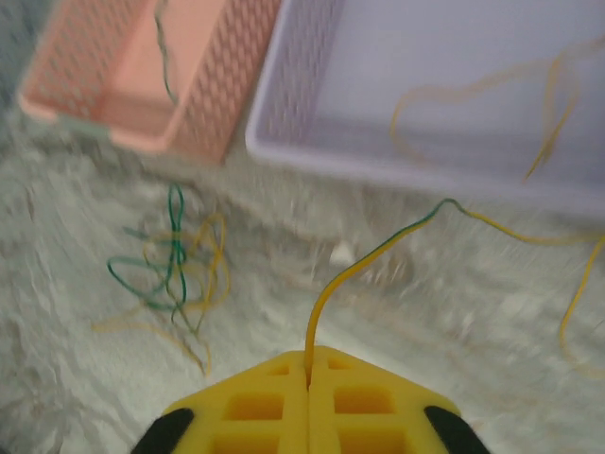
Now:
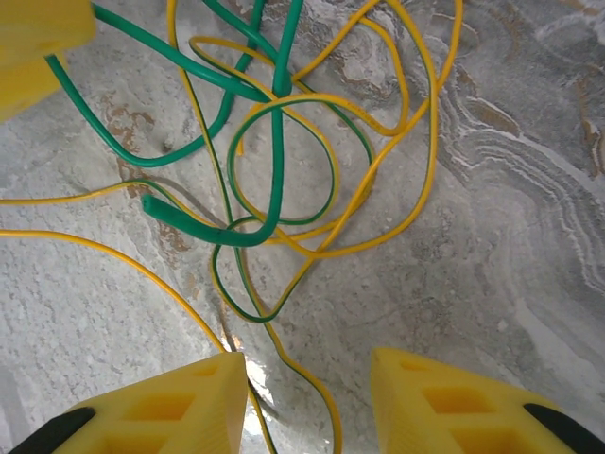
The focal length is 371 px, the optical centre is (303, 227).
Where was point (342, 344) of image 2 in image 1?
[220, 334]
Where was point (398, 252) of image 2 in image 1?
[228, 299]
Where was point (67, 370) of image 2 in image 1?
[135, 381]
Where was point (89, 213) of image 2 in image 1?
[131, 319]
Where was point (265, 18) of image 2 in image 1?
[175, 236]
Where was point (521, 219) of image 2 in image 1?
[256, 279]
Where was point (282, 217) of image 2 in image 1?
[194, 300]
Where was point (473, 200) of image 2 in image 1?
[243, 277]
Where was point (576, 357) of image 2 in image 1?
[277, 314]
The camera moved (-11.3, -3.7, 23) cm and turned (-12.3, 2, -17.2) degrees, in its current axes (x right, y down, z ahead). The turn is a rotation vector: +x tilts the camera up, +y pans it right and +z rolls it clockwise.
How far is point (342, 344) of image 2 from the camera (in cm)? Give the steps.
Same point in image 1: (220, 334)
Lens distortion: small
Without the rotation = (220, 334) rotated by (12.3, -2, 17.2) degrees = (193, 223)
Shift in x = 193 − 342 = -149 px
Pixels from centre = 193 − 303 = -110 px
Depth = (focal length × move right − pixels from centre × move ahead) ÷ shift = (371 × (-11.3) − (-110) × 23) ÷ (-149) = (-4192.3 − (-2530)) ÷ (-149) = -1662.3 ÷ (-149) = 11.2 cm
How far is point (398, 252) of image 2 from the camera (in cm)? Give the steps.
Same point in image 1: (228, 299)
Lens distortion: small
Without the rotation = (228, 299) rotated by (12.3, -2, 17.2) degrees = (209, 193)
Shift in x = 209 − 398 = -189 px
Pixels from centre = 209 − 303 = -94 px
Depth = (focal length × move right − pixels from centre × move ahead) ÷ shift = (371 × (-11.3) − (-94) × 23) ÷ (-189) = (-4192.3 − (-2162)) ÷ (-189) = -2030.3 ÷ (-189) = 10.7 cm
